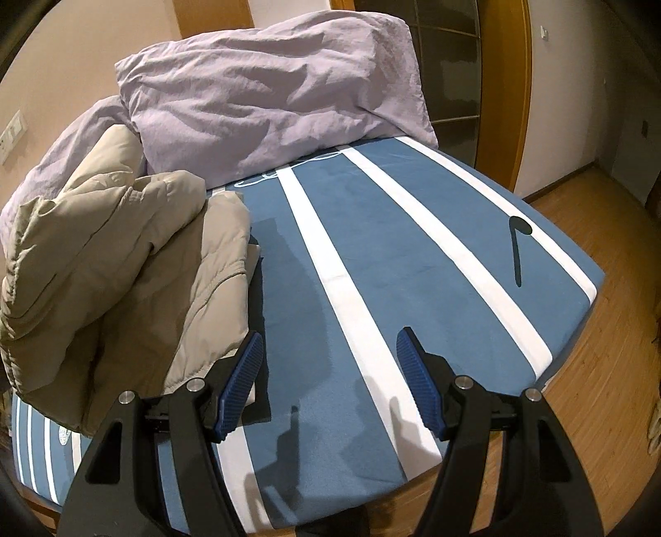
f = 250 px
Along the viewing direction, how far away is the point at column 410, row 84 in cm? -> It's 45.8 cm away.
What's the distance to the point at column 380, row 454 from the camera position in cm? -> The camera is 14.7 cm from the point at column 380, row 454.
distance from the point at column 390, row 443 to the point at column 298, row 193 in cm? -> About 34.7 cm.
